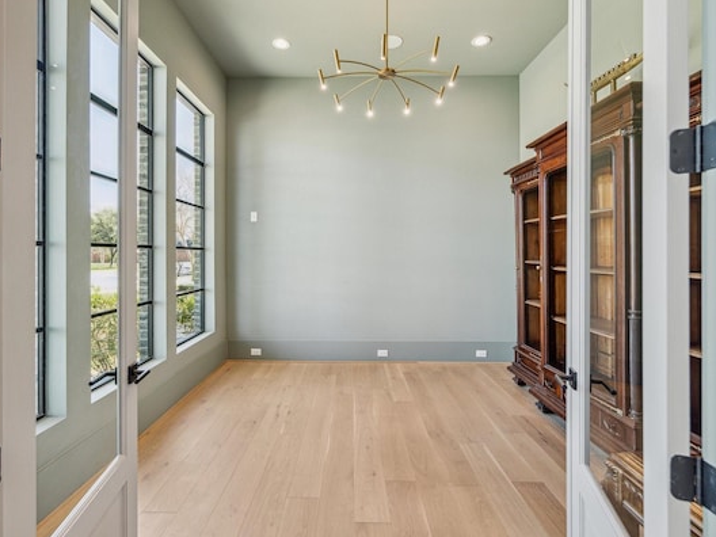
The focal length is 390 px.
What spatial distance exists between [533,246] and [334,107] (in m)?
2.72

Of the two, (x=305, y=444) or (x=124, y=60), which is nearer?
(x=124, y=60)

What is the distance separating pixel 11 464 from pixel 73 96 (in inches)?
49.7

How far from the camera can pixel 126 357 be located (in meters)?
1.32

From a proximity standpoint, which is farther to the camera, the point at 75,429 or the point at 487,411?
the point at 487,411

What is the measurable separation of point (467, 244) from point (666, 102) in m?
3.86

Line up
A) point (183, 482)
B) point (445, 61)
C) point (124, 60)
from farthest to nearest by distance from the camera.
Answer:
point (445, 61), point (183, 482), point (124, 60)

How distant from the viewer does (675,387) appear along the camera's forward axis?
0.84 metres

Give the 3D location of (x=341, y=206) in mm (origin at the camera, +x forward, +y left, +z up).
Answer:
(4608, 214, 744)

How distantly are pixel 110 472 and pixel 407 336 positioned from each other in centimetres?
368

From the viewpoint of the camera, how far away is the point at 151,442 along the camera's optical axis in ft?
8.52

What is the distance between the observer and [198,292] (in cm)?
414

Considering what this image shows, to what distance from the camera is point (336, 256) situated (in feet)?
15.2

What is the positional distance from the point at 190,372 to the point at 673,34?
151 inches

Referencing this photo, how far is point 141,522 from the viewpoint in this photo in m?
1.80

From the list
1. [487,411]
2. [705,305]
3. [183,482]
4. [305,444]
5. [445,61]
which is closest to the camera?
[705,305]

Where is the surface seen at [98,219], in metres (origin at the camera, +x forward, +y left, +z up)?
(1.44, 1.00, 0.19)

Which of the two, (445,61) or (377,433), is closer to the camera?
(377,433)

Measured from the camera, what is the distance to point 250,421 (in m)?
2.97

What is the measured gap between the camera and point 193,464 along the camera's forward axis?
2334 mm

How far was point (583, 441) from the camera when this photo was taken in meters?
1.31

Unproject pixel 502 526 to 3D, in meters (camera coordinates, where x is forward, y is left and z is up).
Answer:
(1.86, -0.67, -1.21)

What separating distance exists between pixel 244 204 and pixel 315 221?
878mm
